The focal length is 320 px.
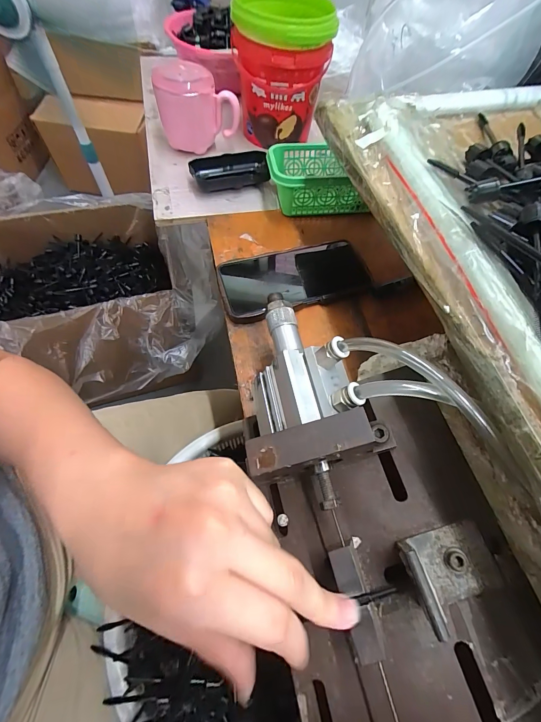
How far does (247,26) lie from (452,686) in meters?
0.63

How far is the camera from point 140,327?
71.2cm

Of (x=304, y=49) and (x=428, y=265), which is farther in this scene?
(x=304, y=49)

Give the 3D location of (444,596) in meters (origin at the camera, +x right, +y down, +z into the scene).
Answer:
(0.101, 0.135, 0.189)

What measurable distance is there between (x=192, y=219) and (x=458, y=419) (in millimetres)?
379

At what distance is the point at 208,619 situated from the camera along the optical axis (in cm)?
13.0

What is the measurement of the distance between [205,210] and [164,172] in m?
0.11

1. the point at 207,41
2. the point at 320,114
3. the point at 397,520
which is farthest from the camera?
the point at 207,41

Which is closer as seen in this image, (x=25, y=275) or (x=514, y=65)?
(x=514, y=65)

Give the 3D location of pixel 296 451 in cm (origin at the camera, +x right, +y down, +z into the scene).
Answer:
(1.5, 4.8, 17.5)

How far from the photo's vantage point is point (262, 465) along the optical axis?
0.18m

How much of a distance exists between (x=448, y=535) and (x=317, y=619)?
0.10 metres

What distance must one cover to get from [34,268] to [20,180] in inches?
10.68

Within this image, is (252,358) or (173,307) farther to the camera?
(173,307)

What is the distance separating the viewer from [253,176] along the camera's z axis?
17.09 inches

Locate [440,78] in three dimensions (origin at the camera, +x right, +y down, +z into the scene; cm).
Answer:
(19.0, -31.5, 32.2)

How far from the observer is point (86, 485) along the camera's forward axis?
0.17 meters

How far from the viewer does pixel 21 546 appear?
313mm

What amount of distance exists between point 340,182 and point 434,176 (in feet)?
0.54

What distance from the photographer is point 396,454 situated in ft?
0.74

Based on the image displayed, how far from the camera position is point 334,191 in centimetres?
37.4

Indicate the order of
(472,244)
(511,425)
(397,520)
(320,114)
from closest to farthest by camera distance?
(511,425), (472,244), (397,520), (320,114)

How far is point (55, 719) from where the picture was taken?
31.7 cm
